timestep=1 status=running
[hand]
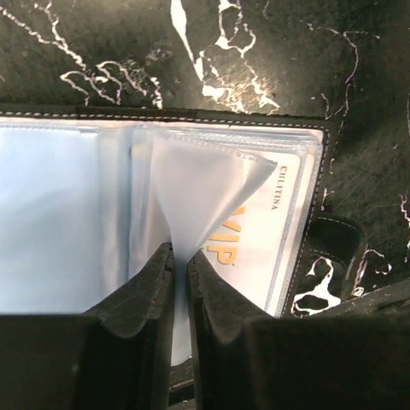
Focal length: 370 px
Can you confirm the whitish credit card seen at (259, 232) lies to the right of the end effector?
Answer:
yes
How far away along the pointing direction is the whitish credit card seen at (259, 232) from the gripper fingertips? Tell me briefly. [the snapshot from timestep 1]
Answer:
1.3 centimetres.
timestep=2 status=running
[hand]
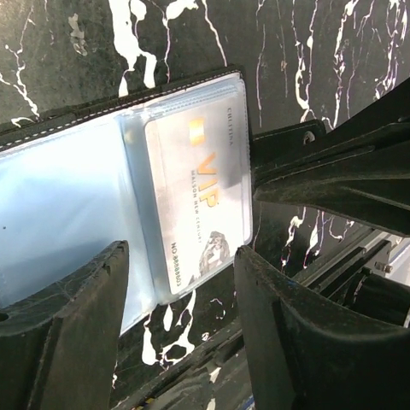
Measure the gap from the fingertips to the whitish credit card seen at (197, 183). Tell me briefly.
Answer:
Approximately 3.7 centimetres.
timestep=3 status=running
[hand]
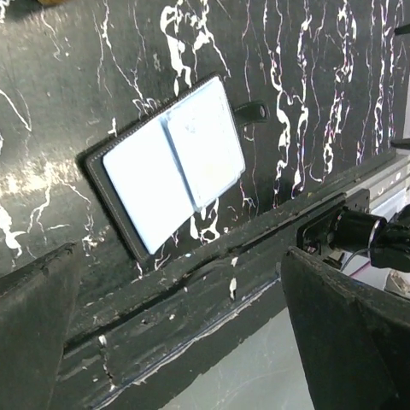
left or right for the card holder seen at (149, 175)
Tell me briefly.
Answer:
Left, judging by the image.
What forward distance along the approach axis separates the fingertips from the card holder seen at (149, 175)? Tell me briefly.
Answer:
Roughly 12.8 centimetres.
